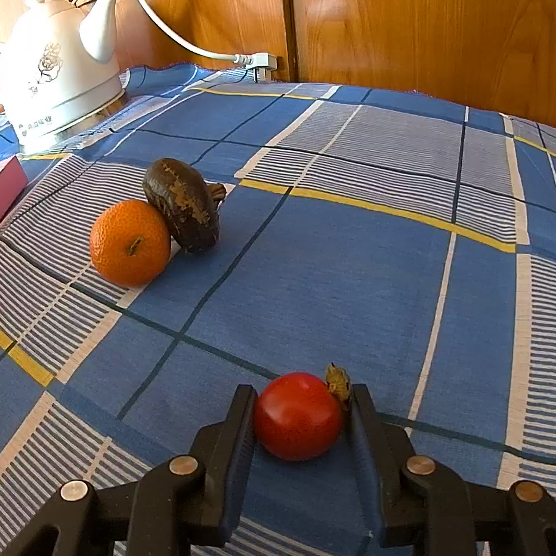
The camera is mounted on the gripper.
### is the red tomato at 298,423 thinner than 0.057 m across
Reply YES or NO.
YES.

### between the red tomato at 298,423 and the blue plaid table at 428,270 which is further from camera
The blue plaid table.

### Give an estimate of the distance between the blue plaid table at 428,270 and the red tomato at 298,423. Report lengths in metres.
Approx. 0.097 m.

